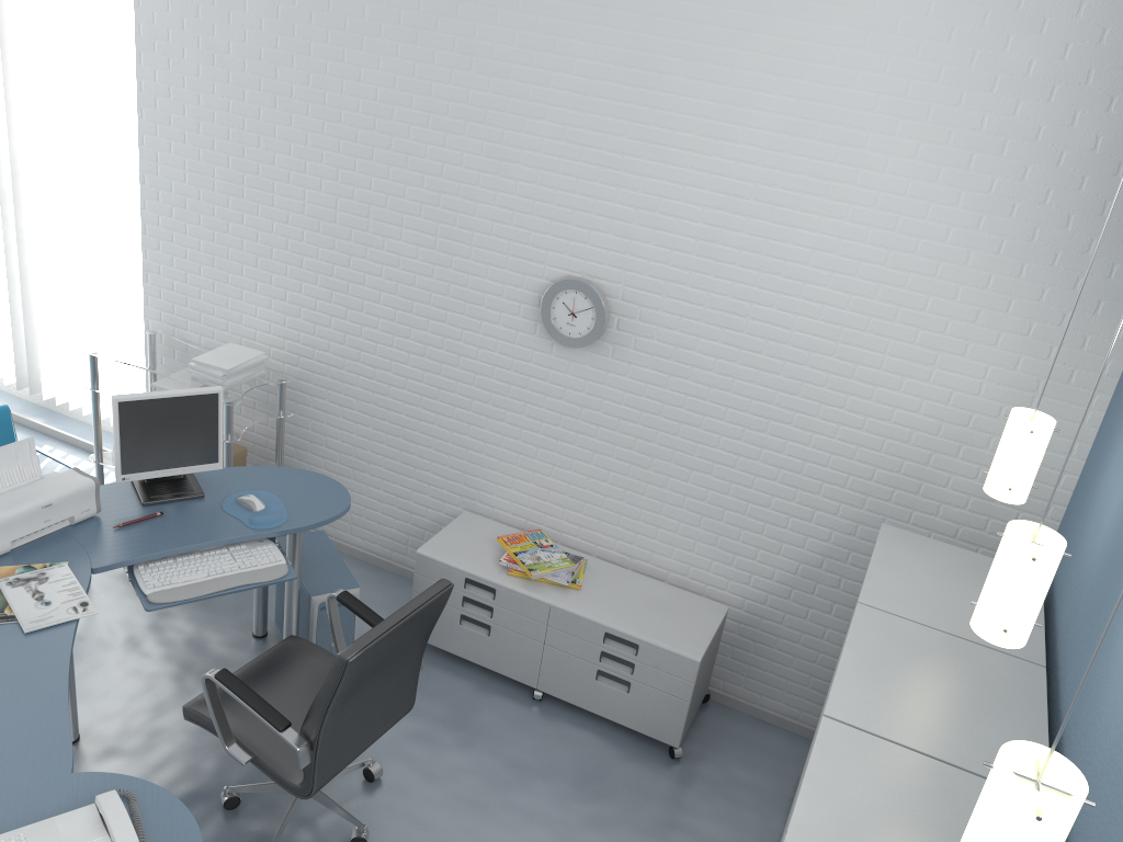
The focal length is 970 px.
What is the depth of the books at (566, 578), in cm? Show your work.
Edges: (501, 563), (585, 563)
Real size ~ 34.6 cm
Size in pixels = 585 - 501 = 84 px
Distance = focal length * real size / size in pixels = 970 * 34.6 / 84 = 399.5 cm
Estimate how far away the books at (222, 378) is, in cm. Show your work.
Edges: (189, 373), (264, 372)
Real size ~ 33.9 cm
Size in pixels = sqrt((264 - 189)**2 + (373 - 372)**2) = 75 px
Distance = focal length * real size / size in pixels = 970 * 33.9 / 75 = 438.4 cm
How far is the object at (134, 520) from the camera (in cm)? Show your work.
Edges: (112, 527), (162, 513)
Real size ~ 18.2 cm
Size in pixels = sqrt((162 - 112)**2 + (527 - 513)**2) = 52 px
Distance = focal length * real size / size in pixels = 970 * 18.2 / 52 = 339.5 cm
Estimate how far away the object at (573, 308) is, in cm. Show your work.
Edges: (572, 276), (572, 347)
Real size ~ 28.0 cm
Size in pixels = 347 - 276 = 71 px
Distance = focal length * real size / size in pixels = 970 * 28.0 / 71 = 382.5 cm
